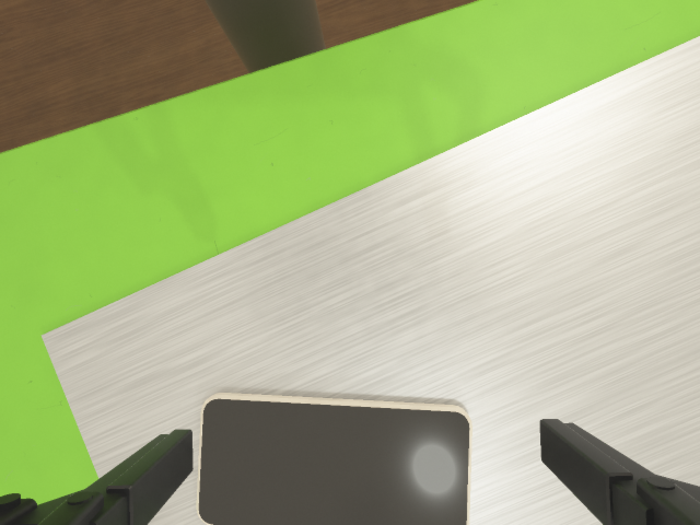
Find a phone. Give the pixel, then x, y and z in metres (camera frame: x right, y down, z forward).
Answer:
(333, 462), at (-0.010, 0.113, 0.254)

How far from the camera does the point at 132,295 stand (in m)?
0.272

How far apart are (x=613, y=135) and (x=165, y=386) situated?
30.3 cm

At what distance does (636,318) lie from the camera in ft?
0.839

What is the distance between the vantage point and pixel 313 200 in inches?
10.63

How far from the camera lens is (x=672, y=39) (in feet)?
0.860

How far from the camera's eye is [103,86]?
3.277ft

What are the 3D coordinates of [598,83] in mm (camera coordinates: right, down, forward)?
(145, -105, 261)

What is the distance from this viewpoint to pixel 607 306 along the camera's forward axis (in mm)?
257

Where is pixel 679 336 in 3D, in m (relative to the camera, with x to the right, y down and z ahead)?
(0.188, 0.042, 0.254)

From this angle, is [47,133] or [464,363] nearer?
[464,363]

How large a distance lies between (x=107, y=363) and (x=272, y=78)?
0.659ft

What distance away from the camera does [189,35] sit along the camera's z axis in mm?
992

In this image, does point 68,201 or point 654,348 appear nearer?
point 654,348

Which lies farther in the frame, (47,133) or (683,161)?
(47,133)

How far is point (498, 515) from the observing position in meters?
0.256

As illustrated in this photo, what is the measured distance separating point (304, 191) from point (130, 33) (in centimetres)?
98.3

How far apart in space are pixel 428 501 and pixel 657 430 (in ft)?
0.447
